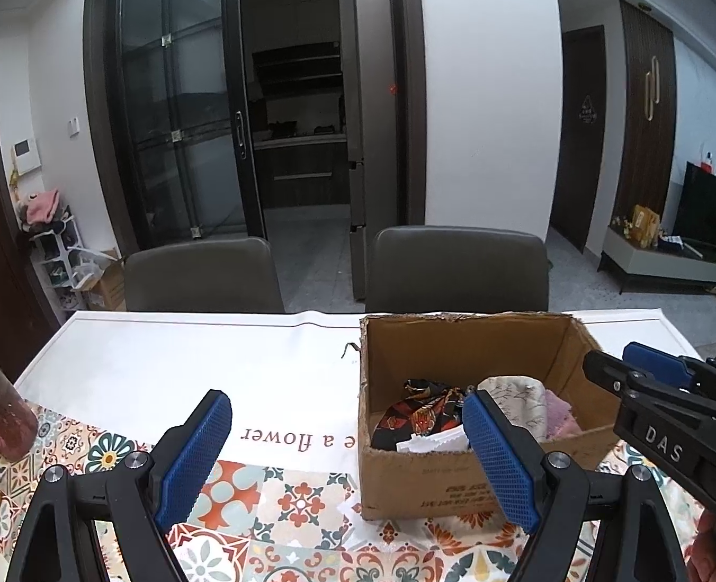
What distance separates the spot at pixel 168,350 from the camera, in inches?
Roughly 19.3 inches.
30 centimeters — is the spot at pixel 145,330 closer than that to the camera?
no
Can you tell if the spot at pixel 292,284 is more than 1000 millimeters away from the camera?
yes
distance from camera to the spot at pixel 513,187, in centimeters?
121.1 centimeters from the camera.
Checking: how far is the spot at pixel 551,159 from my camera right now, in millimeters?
About 1121 millimeters.
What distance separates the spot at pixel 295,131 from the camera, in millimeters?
Its depth is about 3150 millimeters.
